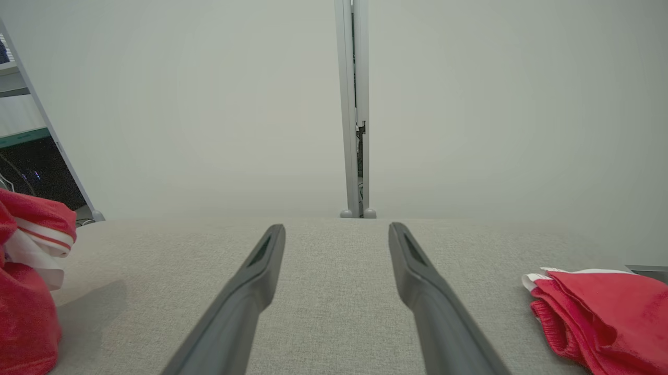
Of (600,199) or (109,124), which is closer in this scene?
(600,199)

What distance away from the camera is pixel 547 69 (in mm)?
554

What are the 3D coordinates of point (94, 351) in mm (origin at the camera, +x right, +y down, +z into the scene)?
(-253, 152, 263)

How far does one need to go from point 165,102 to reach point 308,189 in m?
0.47

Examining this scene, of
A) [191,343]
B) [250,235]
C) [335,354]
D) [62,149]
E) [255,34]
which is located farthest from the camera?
[62,149]

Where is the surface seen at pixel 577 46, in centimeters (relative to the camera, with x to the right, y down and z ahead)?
(52.8, -35.0, 52.3)

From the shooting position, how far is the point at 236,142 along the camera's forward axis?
2.461 feet

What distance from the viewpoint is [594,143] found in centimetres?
60.0

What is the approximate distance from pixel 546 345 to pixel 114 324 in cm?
46.0

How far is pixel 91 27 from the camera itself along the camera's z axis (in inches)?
25.79

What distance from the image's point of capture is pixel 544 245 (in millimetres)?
384

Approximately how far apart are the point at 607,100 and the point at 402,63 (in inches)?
18.69

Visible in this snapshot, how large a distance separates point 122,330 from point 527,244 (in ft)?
1.81

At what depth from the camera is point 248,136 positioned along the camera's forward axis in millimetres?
736

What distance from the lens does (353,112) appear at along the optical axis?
2.199ft

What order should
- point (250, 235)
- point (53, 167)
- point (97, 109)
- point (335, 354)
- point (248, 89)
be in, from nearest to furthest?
point (335, 354) < point (250, 235) < point (248, 89) < point (97, 109) < point (53, 167)

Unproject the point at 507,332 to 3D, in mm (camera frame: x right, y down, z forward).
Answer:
(173, 123, 251)

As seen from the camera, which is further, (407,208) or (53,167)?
(53,167)

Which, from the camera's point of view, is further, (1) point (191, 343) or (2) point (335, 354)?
(2) point (335, 354)

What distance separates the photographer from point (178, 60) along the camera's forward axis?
668mm

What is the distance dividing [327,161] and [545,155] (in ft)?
1.84

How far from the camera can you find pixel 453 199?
28.85 inches

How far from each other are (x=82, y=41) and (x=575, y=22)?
47.86 inches
